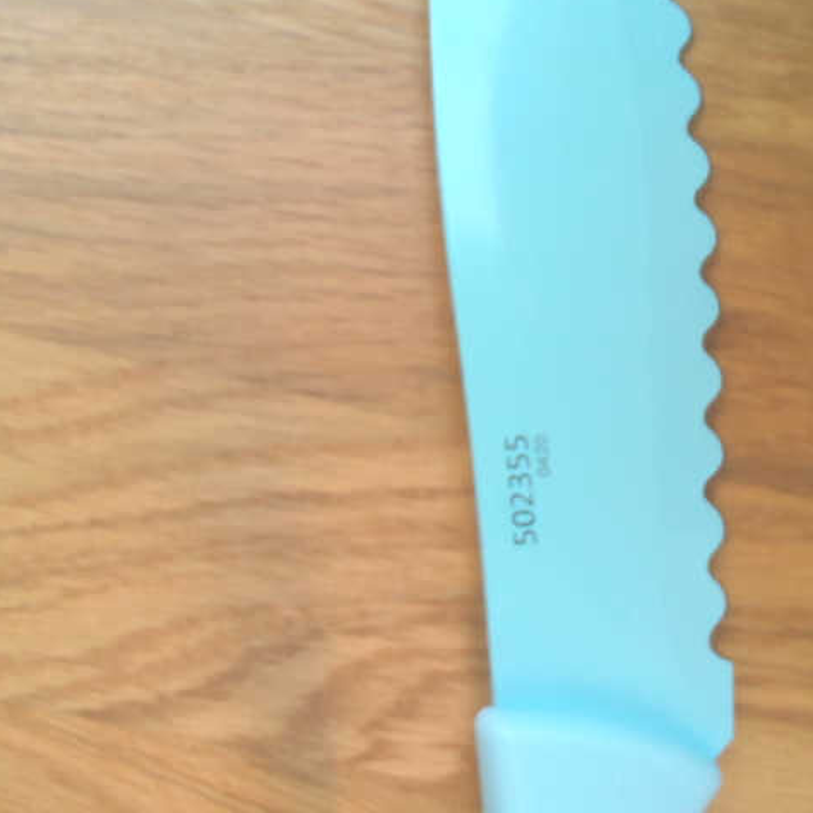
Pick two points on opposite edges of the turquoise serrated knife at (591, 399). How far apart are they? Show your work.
Actual size ≈ 3.6 cm
Endpoints: (469, 408), (717, 391)
Size in pixels = √((717 − 469)² + (408 − 391)²) = 249 px
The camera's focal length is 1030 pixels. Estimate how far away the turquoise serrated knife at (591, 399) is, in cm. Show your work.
Distance from the camera = focal length × actual size ÷ size in pixels = 1030 × 3.6 ÷ 249 = 14.9 cm
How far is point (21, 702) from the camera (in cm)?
14.9
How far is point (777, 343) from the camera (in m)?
0.15
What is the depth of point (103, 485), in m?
0.15
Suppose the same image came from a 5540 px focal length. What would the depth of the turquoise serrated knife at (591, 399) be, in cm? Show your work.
Distance from the camera = focal length × actual size ÷ size in pixels = 5540 × 3.6 ÷ 249 = 80.1 cm
